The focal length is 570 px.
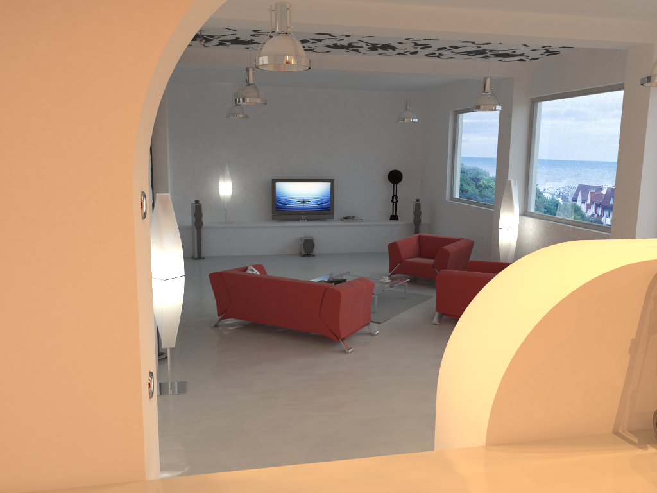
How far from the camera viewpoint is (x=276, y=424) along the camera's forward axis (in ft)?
14.9

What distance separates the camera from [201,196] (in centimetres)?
1213

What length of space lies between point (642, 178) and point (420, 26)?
9.68ft

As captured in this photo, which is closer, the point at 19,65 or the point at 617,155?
the point at 19,65

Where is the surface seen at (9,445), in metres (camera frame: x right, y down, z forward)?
(-1.06, 0.66, 1.89)

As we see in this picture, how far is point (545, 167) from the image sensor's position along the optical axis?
8.42 meters

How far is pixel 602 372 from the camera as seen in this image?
7.66 feet

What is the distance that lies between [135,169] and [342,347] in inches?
186

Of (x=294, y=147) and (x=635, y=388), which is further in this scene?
(x=294, y=147)

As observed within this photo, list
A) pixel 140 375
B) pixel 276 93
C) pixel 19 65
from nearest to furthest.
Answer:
pixel 19 65, pixel 140 375, pixel 276 93

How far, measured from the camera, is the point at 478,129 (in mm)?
10467

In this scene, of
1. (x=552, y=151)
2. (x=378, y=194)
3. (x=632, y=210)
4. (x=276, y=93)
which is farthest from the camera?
(x=378, y=194)

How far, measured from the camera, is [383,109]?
41.5 ft

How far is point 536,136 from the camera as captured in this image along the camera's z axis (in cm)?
863

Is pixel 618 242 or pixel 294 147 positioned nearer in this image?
pixel 618 242

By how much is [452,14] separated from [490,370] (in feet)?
13.6

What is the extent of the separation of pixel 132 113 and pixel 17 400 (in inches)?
40.0

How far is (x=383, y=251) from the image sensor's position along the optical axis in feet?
41.1

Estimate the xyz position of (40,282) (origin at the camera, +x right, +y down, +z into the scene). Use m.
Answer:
(-0.93, 0.11, 1.83)

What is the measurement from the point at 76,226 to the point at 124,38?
609 millimetres

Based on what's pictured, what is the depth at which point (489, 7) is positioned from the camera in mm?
5311

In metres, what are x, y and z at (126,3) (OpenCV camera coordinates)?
(-0.62, -0.75, 1.75)

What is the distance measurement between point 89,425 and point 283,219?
35.1 ft
